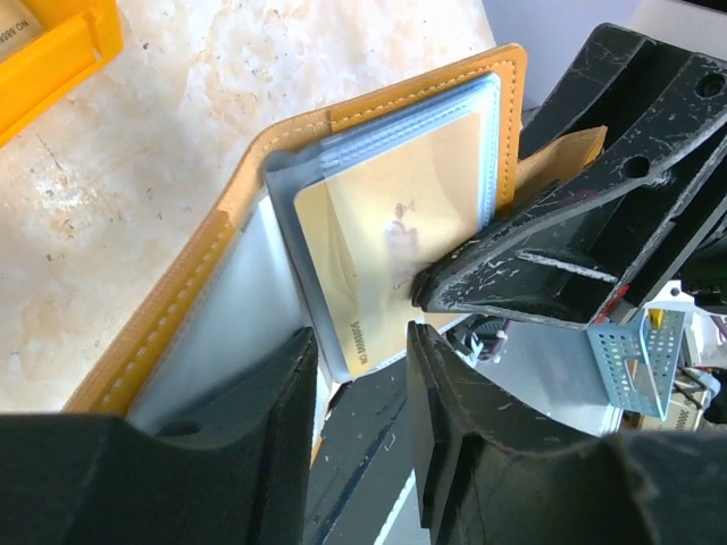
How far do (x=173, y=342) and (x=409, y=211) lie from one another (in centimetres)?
7.3

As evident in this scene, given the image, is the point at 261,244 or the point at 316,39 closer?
the point at 261,244

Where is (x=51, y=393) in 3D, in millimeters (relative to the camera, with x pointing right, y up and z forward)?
(-151, -59, 237)

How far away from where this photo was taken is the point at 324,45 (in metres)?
0.378

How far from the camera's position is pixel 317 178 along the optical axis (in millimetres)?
113

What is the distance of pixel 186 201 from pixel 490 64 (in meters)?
0.216

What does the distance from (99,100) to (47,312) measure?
0.368 ft

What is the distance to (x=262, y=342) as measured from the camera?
0.377 feet

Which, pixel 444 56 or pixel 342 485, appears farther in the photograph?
pixel 444 56

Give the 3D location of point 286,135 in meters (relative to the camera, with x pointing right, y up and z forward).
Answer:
(-0.017, 0.031, 0.110)

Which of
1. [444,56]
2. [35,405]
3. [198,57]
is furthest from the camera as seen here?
[444,56]

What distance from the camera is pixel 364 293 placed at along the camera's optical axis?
14.4 cm

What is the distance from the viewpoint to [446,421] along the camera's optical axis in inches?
3.28

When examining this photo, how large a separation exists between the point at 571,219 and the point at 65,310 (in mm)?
235

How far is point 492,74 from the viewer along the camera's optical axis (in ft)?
0.408

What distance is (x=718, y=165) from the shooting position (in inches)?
6.59

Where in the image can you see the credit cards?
(486, 148)

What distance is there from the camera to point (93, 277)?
0.252 m
